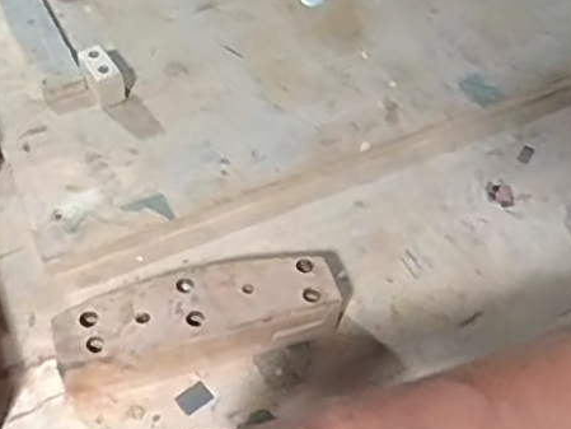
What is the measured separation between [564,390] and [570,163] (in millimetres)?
542

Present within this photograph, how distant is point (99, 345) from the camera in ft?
2.04

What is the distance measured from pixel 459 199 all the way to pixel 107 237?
1.240 feet

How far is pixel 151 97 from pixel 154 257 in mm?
214

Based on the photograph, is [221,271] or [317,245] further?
[317,245]

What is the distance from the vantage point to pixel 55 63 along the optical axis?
868mm

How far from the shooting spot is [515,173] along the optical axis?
855 mm

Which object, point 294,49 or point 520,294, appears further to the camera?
point 294,49

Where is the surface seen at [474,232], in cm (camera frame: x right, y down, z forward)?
(19.8, 1.8, 80.0)

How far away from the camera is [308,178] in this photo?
2.669 feet

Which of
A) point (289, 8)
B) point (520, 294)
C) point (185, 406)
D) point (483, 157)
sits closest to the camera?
point (185, 406)

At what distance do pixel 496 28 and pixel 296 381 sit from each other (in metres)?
0.56

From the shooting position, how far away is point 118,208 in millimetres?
763

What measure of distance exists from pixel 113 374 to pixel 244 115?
1.151 feet

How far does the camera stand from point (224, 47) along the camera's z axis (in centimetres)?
92.7

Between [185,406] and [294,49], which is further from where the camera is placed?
[294,49]

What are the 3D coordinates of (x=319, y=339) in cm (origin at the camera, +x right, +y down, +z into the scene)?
(3.1, 11.5, 70.1)

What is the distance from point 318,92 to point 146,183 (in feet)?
0.80

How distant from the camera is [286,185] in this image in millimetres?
806

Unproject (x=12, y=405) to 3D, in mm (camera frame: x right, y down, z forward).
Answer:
(-239, 167, 645)

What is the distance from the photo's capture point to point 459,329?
2.386ft

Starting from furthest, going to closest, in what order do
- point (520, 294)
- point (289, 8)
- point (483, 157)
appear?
point (289, 8) → point (483, 157) → point (520, 294)

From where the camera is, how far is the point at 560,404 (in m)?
0.38
